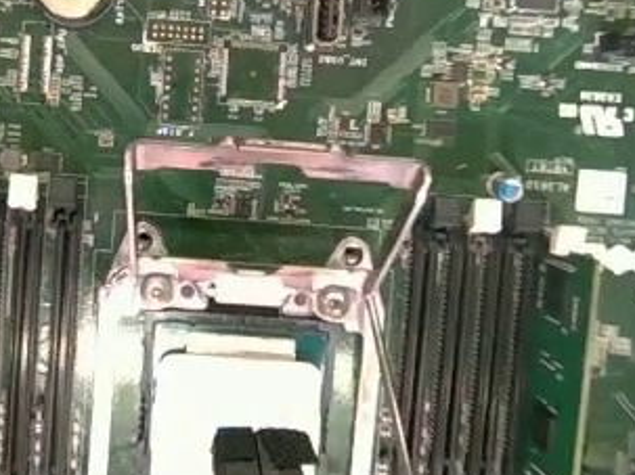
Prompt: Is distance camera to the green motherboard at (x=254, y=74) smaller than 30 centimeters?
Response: yep

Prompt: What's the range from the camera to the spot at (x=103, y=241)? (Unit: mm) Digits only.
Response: 219

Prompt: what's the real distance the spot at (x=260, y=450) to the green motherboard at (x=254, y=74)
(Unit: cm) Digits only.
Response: 11.0

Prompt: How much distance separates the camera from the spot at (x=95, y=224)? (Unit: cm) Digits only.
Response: 21.9

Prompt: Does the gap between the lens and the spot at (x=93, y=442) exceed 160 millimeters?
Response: yep

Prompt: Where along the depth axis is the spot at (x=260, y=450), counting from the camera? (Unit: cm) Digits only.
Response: 14.3

